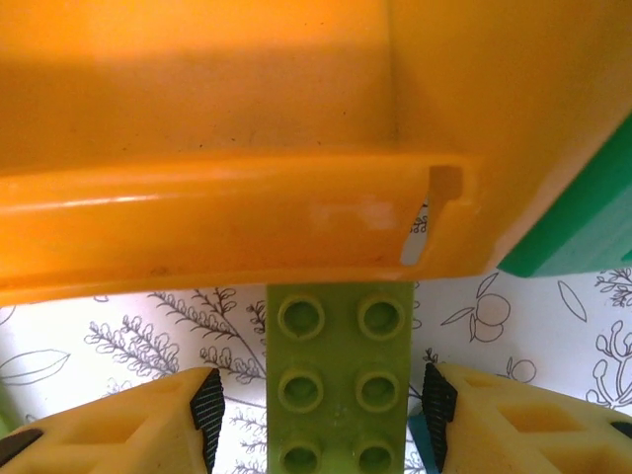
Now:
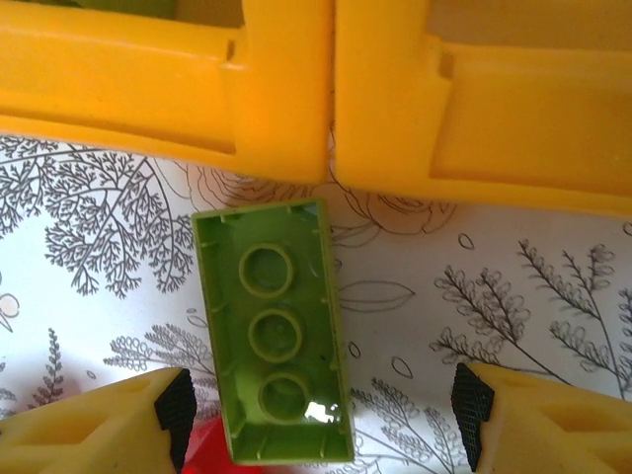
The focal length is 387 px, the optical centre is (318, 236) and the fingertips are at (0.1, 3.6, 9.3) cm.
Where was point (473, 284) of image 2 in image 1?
[119, 333]
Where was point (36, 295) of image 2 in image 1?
out of view
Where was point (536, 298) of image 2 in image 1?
[179, 332]
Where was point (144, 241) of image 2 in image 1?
out of view
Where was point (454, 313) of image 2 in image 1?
[112, 363]
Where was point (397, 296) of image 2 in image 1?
[55, 361]
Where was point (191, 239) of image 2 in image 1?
out of view
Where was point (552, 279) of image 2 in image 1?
[187, 312]
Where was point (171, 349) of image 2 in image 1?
out of view
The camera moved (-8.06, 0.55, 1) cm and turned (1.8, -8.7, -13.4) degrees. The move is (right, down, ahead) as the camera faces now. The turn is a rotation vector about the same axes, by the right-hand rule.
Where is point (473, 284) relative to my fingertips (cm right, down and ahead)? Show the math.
Same point in image 1: (119, 333)
Lens distortion: small
With the camera's turn undone = (119, 333) rotated by (-1.8, 8.7, 13.4) degrees = (170, 300)
Disparity in x = 170 - 473 = -303 px
Pixels from centre = 170 - 318 = -148 px
Depth = (focal length · move right - pixels from centre · move ahead) / disparity = (387 · (-8.06) - (-148) · 1) / (-303) = (-3119.22 - (-148)) / (-303) = -2971.22 / (-303) = 9.8 cm
Right of the camera = (x - centre x) · depth / focal length = (473 - 318) · 9.8 / 387 = 3.9 cm
Down from the camera = (y - centre y) · depth / focal length = (284 - 236) · 9.8 / 387 = 1.2 cm
Offset = (right, down, depth) - fingertips = (3.9, 1.2, 9.8) - (0.1, 3.6, 9.3) = (3.8, -2.4, 0.5) cm
If I closed now, would that point be between the fingertips? no
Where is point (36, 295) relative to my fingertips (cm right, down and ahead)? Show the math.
Same point in image 1: out of view, so can't triangulate
Estimated depth ≈ 11.6 cm
Right of the camera ≈ -8.6 cm
Down from the camera ≈ 1.8 cm
Offset = (right, down, depth) - fingertips = (-8.6, 1.8, 11.6) - (0.1, 3.6, 9.3) = (-8.7, -1.8, 2.3) cm
If I closed now, would that point be between the fingertips? no
